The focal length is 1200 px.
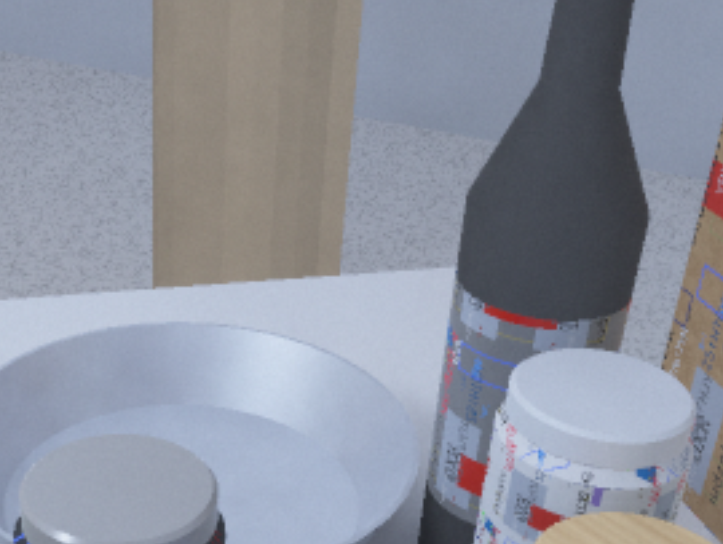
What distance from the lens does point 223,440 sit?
670 millimetres

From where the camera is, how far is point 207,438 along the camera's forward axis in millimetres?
671

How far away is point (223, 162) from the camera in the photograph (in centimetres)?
181.1

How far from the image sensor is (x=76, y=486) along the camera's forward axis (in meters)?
0.409

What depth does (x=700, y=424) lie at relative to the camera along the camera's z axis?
99.4 cm

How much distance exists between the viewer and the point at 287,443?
2.211ft
